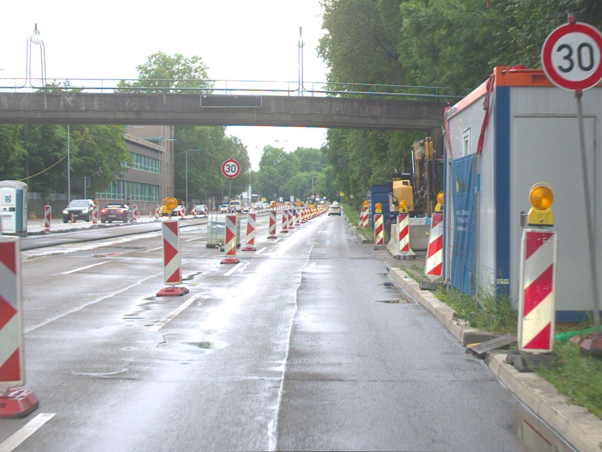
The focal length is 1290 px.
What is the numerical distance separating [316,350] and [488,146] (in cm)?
366

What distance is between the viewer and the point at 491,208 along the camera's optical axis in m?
15.6

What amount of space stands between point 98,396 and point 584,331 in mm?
6247

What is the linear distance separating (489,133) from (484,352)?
3584 mm

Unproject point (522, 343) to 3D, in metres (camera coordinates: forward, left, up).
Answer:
(11.50, -1.99, -1.04)

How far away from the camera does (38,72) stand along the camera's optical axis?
5240cm

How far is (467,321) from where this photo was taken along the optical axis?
14425 millimetres

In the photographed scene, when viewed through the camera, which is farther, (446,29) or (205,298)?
(446,29)

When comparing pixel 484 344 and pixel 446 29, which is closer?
pixel 484 344

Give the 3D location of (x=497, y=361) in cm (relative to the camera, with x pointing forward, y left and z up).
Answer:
(1190, -182, -125)

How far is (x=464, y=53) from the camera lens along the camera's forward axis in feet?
116

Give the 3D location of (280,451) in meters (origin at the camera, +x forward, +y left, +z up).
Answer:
(7.95, 0.13, -1.37)

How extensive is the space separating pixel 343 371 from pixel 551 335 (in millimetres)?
2688

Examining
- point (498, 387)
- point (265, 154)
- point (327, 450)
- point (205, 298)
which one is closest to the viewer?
point (327, 450)

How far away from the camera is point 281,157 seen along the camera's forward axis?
41186 millimetres

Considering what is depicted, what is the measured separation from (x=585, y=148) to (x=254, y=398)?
18.5 ft

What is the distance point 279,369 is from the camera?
468 inches

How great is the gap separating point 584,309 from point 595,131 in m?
1.95

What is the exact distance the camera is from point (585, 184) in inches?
554

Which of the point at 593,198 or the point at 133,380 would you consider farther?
the point at 593,198

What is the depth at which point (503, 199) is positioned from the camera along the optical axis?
575 inches

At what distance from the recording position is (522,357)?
11084 mm

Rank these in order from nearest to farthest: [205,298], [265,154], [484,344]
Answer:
1. [484,344]
2. [205,298]
3. [265,154]
